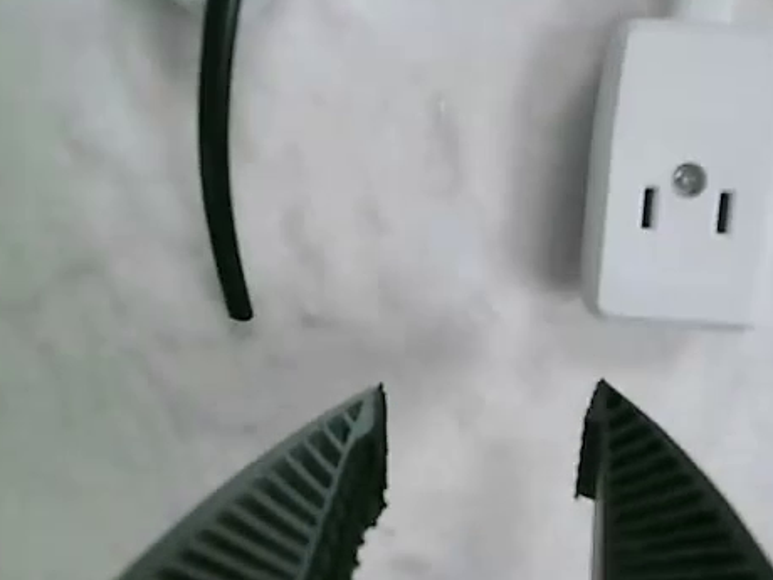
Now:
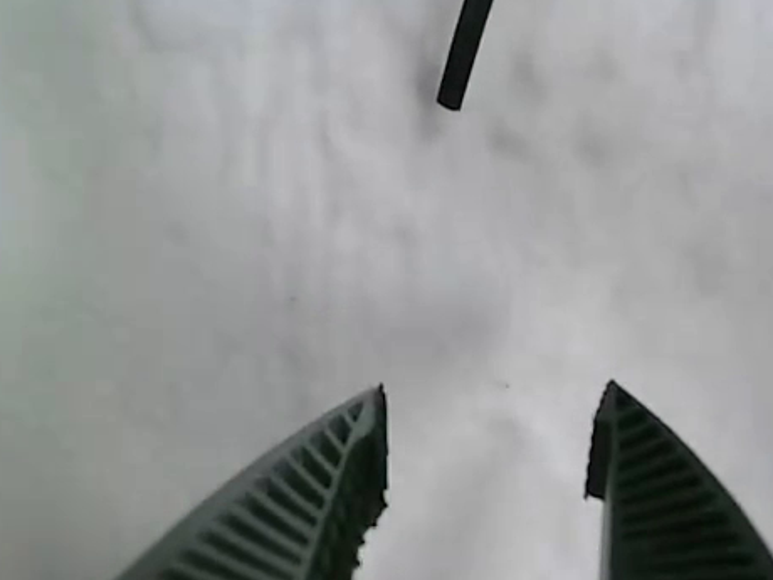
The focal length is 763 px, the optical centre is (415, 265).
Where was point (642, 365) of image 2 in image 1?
[515, 477]
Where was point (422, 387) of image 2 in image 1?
hidden
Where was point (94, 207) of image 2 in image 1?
out of view
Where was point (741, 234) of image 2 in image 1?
[560, 348]
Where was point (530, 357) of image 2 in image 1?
[417, 497]
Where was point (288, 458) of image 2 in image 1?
on the gripper
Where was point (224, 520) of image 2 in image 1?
on the gripper
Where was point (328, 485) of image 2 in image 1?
on the gripper
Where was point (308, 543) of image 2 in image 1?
on the gripper
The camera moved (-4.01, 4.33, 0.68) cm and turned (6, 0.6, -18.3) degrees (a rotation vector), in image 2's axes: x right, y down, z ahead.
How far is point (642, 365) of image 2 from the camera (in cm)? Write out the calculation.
In image 1: (515, 477)
Lens distortion: small
Corrected for the turn = (515, 477) rotated by (-6, -0.6, 18.3) degrees = (423, 585)
Disparity in y = 585 - 365 = 220 px
Pixels from centre = 585 - 265 = 320 px
Depth = (focal length * move down - pixels from centre * move ahead) / disparity = (763 * 4.33 - 320 * 0.68) / 220 = (3303.79 - 217.6) / 220 = 3086.19 / 220 = 14.0 cm
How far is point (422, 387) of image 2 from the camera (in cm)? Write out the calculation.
In image 1: hidden, so can't triangulate
Depth: about 14.7 cm
